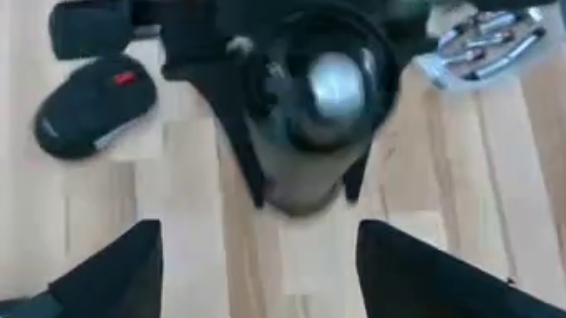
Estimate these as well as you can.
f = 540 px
(1) From the camera's view, can you rule out the dark cylindrical flashlight at <312, 101> being to the right of the black computer mouse at <97, 110>? Format: JSON
Solution: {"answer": "no"}
(2) From the camera's view, to catch the black computer mouse at <97, 110> before it topples sideways into the dark cylindrical flashlight at <312, 101>, put the support on its right or left side? Format: JSON
Solution: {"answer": "right"}
(3) Assuming they are the same real size, which would fill less of this camera's frame, the black computer mouse at <97, 110> or the dark cylindrical flashlight at <312, 101>? Format: JSON
Solution: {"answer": "the black computer mouse"}
